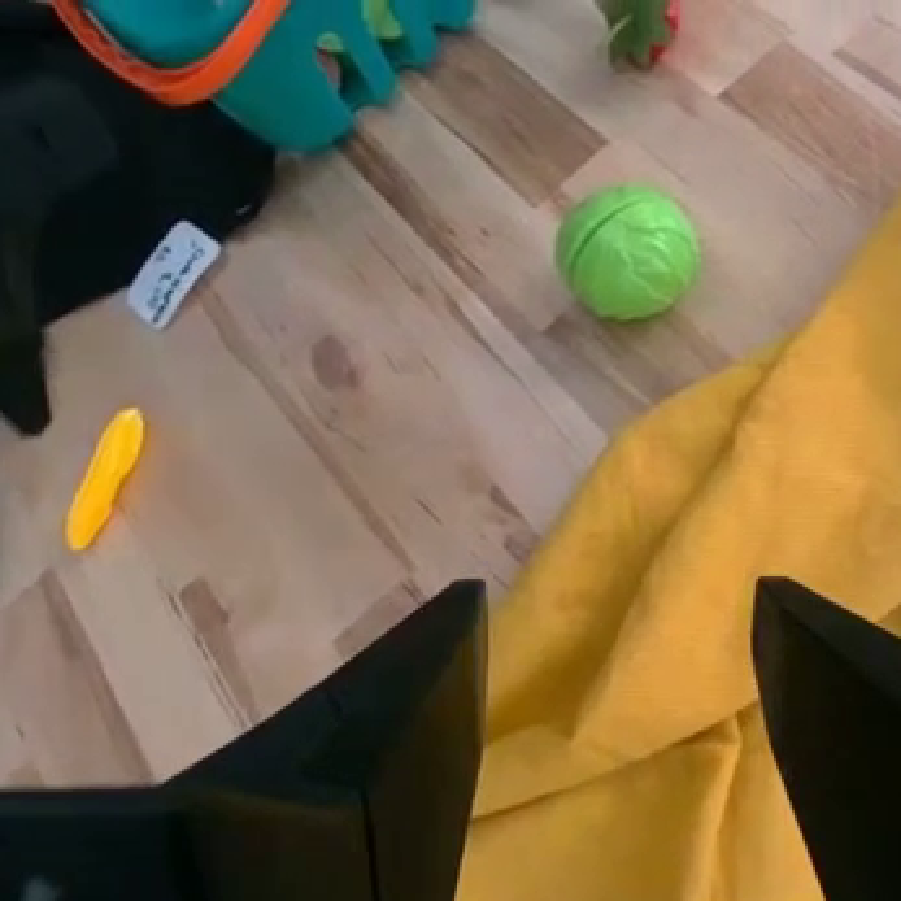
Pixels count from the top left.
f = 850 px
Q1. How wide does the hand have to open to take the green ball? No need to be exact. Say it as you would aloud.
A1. Five centimetres.

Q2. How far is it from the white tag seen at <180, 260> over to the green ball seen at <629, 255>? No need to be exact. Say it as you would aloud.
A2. Twenty-four centimetres.

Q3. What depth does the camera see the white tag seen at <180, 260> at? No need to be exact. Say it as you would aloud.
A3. Forty-one centimetres.

